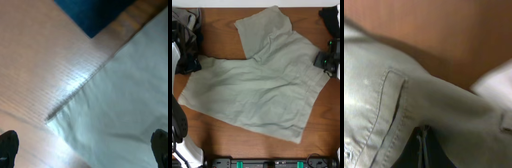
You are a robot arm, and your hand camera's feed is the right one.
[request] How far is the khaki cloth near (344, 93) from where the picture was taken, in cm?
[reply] The khaki cloth near (344, 93) sits about 12.6 cm away.
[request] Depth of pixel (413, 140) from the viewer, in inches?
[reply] The camera is 3.0 in from pixel (413, 140).
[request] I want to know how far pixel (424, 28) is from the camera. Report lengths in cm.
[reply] Maybe 11.2 cm.
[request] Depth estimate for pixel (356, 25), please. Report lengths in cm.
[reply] About 12.3 cm.
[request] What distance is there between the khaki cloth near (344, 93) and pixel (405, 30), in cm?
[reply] I get 7.4 cm.
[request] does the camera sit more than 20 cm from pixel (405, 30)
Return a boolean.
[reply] False
